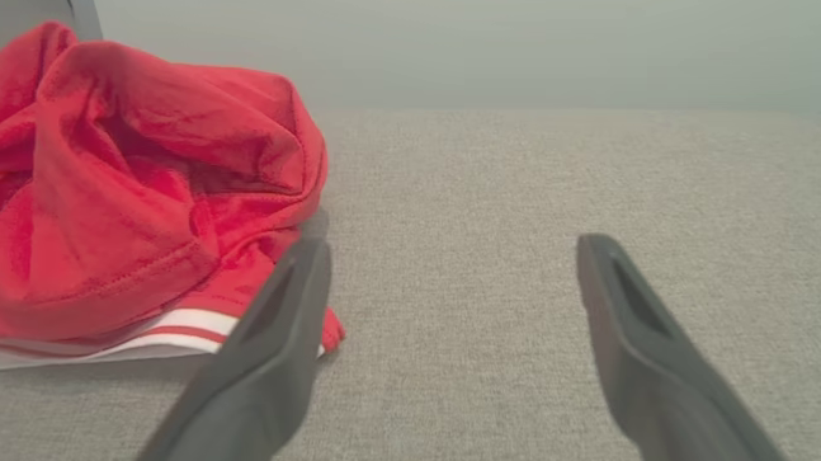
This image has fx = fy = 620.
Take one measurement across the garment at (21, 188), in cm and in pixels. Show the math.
Actual span ~ 13.6 cm
Edge pixels: (12, 43), (33, 361)
Span in pixels = sqrt((33 - 12)**2 + (361 - 43)**2) = 319 px
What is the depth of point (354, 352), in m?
0.266
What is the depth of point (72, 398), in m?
0.245
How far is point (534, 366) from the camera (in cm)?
26.4
